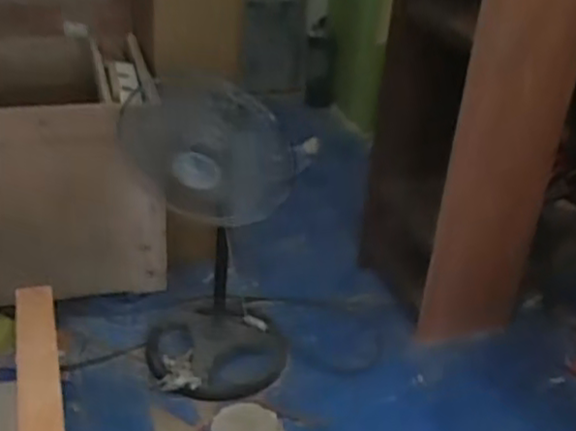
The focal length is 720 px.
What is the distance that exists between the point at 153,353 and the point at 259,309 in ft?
1.33

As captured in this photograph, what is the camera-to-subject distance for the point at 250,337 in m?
2.20

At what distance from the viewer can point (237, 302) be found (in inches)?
92.33

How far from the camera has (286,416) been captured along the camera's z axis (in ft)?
6.47

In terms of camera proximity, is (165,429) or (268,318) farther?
(268,318)

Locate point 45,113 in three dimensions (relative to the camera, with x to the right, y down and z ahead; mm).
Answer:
(-668, -282, 1984)

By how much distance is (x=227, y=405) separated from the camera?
1998mm

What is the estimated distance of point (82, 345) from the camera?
84.68 inches

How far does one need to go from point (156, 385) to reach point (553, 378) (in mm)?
1238

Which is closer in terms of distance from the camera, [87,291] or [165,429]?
[165,429]

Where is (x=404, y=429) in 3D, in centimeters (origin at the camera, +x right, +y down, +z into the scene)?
(32.1, 59.3, 200.1)

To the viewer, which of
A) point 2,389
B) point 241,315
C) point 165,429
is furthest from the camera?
point 241,315

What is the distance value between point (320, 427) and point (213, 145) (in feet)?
2.68

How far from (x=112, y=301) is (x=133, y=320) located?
105 millimetres

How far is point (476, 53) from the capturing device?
2.43 meters

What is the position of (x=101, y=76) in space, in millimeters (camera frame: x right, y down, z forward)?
(-566, -420, 2179)

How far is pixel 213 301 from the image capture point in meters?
2.32

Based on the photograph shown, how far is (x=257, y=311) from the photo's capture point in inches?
93.74

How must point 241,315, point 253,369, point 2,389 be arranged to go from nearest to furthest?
point 2,389
point 253,369
point 241,315

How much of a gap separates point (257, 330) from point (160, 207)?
491 millimetres

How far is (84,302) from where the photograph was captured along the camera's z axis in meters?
2.33

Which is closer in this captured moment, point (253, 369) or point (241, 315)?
point (253, 369)

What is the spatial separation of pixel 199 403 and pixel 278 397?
220 millimetres
